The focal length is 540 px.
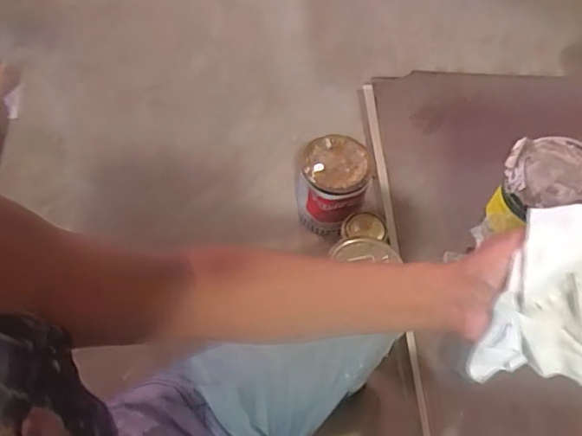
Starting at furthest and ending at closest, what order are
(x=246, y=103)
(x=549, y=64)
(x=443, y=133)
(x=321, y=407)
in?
(x=549, y=64), (x=246, y=103), (x=443, y=133), (x=321, y=407)

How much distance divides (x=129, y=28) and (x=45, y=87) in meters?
0.323

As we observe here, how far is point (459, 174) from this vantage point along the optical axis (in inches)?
55.60

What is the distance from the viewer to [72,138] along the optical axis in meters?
1.568

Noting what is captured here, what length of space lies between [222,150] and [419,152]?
54.8 cm

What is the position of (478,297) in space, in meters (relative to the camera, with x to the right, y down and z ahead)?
(0.134, 0.057, 0.385)

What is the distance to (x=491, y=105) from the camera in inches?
57.92

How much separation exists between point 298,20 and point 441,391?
124.8cm

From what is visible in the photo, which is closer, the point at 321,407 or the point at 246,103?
the point at 321,407

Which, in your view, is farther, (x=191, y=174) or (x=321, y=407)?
(x=191, y=174)

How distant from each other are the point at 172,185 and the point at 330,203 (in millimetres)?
496

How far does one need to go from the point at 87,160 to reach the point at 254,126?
19.08 inches

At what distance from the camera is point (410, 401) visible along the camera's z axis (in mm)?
1120

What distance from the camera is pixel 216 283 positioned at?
0.445m

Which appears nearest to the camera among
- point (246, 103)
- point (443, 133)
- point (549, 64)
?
point (443, 133)

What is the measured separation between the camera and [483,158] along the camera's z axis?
1.427 m

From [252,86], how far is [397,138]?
0.475 m

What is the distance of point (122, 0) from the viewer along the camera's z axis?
1746 millimetres

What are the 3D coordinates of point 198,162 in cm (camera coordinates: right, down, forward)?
(-26.0, -15.8, 151.7)

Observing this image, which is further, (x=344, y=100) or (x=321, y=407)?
(x=344, y=100)

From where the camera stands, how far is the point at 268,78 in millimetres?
1627

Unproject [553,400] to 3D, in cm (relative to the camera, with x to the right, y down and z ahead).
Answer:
(51.2, 35.5, 104.7)

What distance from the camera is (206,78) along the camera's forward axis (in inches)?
64.60
